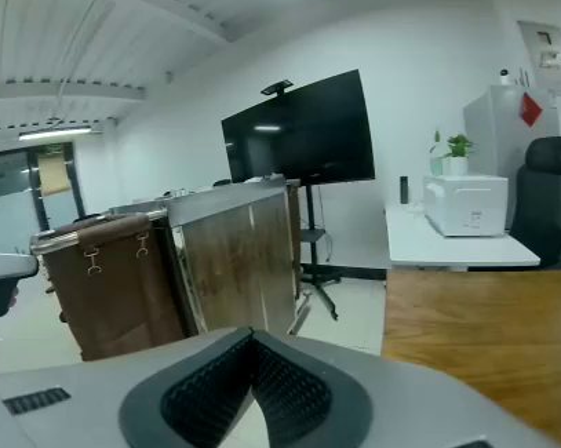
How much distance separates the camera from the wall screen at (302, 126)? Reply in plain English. In camera coordinates, the wall screen at (302, 126) has a depth of 142.5 cm.
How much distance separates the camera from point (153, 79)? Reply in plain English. In camera coordinates, point (153, 79) has a depth of 242.3 cm.
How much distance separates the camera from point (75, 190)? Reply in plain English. In camera coordinates, point (75, 190) has a depth of 281.3 cm.
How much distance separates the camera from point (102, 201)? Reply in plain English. In camera coordinates, point (102, 201) has a depth of 326.8 cm.
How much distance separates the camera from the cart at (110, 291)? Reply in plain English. In camera coordinates, the cart at (110, 291) has a depth of 38.3 cm.
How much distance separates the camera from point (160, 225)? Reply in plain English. In camera coordinates, point (160, 225) has a depth of 50.3 cm.
